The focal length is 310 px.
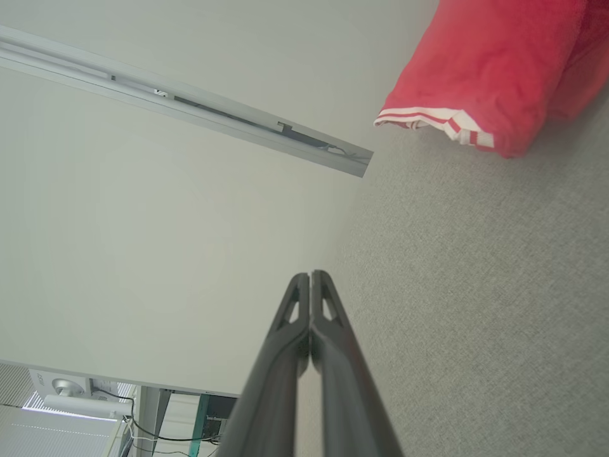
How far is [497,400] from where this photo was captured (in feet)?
0.591

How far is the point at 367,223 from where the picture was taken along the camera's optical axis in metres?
0.427

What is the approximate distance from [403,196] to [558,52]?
192mm

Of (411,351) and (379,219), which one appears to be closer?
(411,351)

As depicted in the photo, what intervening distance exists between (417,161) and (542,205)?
0.570ft

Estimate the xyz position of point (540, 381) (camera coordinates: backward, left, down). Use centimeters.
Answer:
(-16.1, -13.0, 8.4)

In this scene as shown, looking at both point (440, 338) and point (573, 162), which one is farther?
point (440, 338)

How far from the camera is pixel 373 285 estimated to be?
13.90 inches

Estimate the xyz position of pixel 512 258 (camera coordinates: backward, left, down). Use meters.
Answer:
(-0.200, -0.135, 0.019)

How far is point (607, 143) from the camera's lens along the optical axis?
16.6cm

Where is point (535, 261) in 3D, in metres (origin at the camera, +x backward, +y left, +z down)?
(-0.185, -0.140, 0.020)

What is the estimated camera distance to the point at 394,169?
404mm

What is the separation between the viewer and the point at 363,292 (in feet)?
1.219

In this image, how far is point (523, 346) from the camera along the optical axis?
0.578ft

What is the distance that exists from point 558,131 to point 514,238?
0.236 ft

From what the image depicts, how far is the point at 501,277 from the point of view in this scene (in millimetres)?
203

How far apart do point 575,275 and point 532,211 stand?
0.164 ft

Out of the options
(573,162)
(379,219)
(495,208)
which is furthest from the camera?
(379,219)

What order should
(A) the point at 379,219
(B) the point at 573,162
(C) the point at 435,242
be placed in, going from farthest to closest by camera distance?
(A) the point at 379,219 → (C) the point at 435,242 → (B) the point at 573,162

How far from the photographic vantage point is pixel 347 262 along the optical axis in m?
0.448

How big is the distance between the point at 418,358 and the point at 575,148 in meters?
0.181

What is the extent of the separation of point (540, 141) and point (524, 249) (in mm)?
74

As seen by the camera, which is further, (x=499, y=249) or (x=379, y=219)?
(x=379, y=219)
